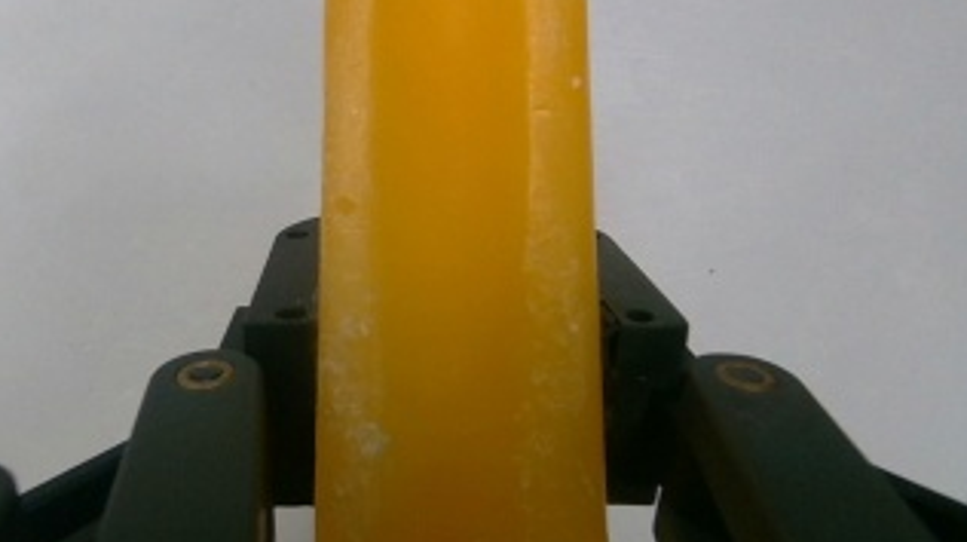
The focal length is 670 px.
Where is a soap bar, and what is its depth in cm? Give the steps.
Position in the image: (460, 494)
Endpoints: (319, 287), (595, 287)
Apparent size = 595 - 319 = 276 px
Real size ≈ 3.2 cm
Depth = focal length · real size / apparent size = 670 · 3.2 / 276 = 7.8 cm
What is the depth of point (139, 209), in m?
0.184
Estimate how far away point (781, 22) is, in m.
0.206
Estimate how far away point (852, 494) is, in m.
0.058
